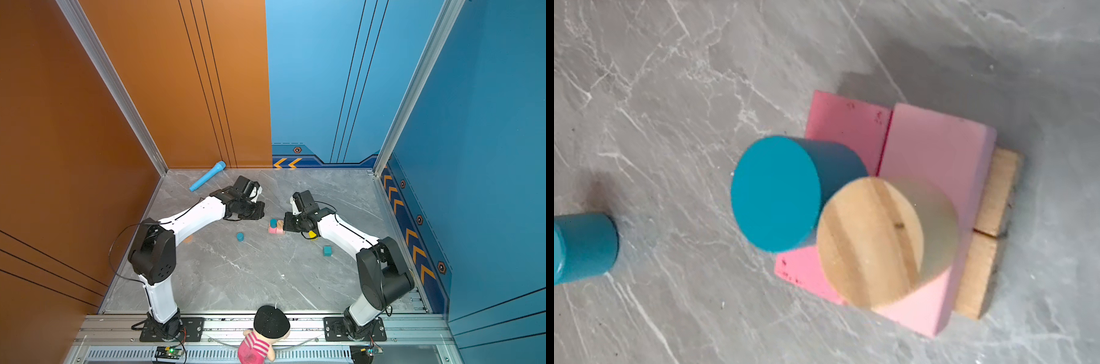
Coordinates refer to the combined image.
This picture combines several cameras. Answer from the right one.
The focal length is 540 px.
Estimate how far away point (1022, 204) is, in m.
0.174
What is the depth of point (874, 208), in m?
0.132
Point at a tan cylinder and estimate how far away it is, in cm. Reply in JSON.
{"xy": [880, 243], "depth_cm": 13.1}
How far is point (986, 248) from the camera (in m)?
0.165
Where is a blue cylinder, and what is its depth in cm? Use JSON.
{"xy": [569, 249], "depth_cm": 23.7}
